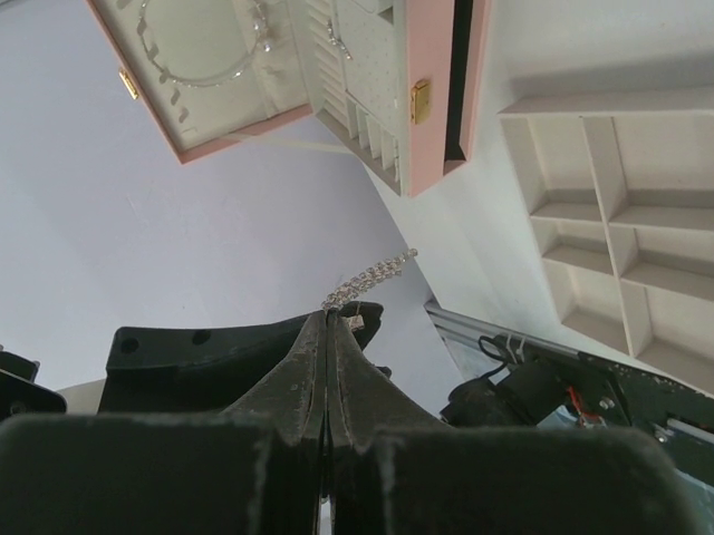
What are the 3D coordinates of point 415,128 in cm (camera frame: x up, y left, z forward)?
(11.6, -4.8, 40.5)

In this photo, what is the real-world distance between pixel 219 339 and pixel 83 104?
0.640 m

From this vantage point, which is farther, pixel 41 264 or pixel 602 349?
pixel 41 264

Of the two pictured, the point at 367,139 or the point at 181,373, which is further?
the point at 367,139

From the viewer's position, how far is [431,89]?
0.381m

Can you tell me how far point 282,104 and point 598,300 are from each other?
0.385 meters

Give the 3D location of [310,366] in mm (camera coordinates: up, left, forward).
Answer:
(-20, 10, 98)

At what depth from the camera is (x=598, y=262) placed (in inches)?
15.26

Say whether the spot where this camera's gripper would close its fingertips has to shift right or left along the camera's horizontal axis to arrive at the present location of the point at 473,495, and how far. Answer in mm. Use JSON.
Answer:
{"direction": "right", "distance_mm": 17}

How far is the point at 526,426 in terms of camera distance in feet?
1.769

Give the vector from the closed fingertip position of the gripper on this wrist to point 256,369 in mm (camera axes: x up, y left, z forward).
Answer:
(-24, 31, 40)

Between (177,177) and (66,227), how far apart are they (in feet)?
0.573

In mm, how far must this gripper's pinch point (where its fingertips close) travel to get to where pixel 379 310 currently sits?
27

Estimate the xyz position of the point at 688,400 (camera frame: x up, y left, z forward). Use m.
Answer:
(-0.113, -0.281, 0.419)

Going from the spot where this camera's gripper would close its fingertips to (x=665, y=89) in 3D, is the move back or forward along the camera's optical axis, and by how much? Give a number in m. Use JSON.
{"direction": "forward", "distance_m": 0.130}

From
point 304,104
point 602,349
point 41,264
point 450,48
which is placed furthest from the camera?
point 41,264

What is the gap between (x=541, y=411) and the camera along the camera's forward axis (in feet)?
1.809

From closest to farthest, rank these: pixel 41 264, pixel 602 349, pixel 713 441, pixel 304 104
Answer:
1. pixel 713 441
2. pixel 602 349
3. pixel 304 104
4. pixel 41 264

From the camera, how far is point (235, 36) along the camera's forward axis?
0.467 meters

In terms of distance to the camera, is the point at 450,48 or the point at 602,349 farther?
the point at 602,349

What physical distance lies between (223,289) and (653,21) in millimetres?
635

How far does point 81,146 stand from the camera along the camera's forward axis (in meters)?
0.671

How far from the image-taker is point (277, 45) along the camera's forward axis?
1.595ft

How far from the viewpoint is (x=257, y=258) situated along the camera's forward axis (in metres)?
0.767

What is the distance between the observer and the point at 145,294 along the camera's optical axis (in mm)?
716

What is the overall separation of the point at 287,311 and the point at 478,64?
508 millimetres

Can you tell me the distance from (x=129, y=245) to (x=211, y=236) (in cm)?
12.0
